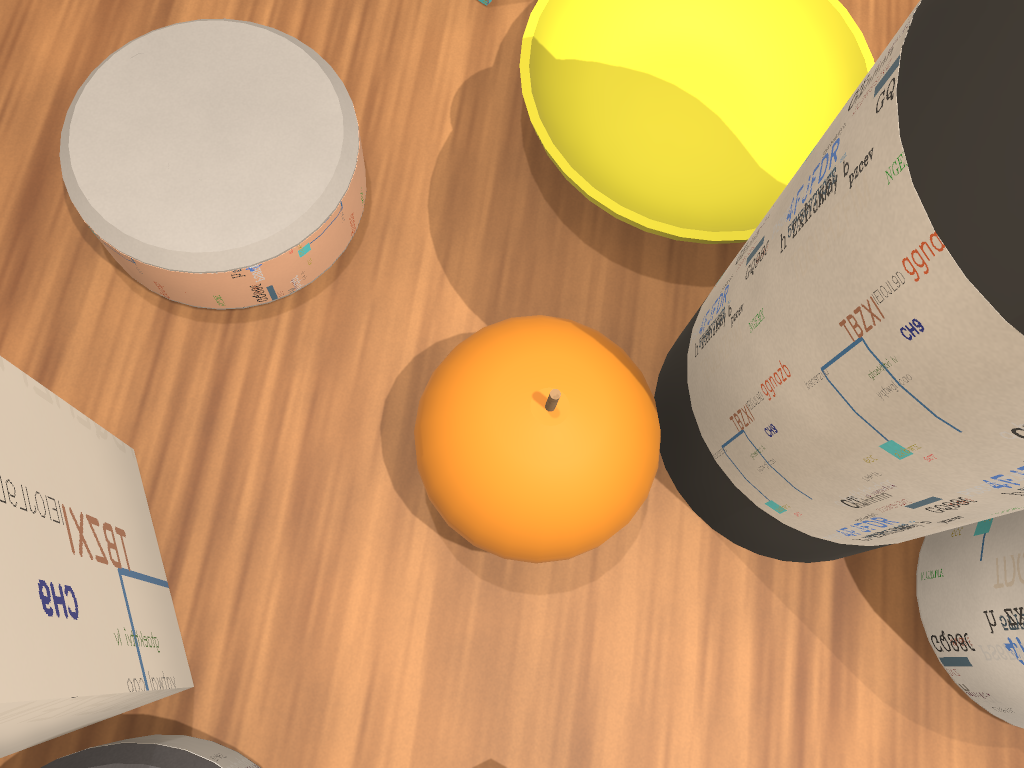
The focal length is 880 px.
Tell me the distance from the camera to the point at (753, 376). Roughly is fine. Answer: Roughly 19 cm
Determine whether the bowl at pixel (687, 103) is positioned at a distance of less than 20 cm from the camera. Answer: Nope
How far away does the can at pixel (216, 162) sit from the point where this was shot? Roughly is fine. Answer: Roughly 25 cm
Estimate, in the real 3D scene, the distance from the can at pixel (216, 162) to the bowl at pixel (687, 103). Roughly is fine. Answer: Roughly 16 cm
which is deeper the point at (599, 516) or the point at (614, 544) Answer: The point at (614, 544)
What depth would a depth sensor at the camera report for the point at (52, 63)? Roughly is fine. Answer: Roughly 30 cm
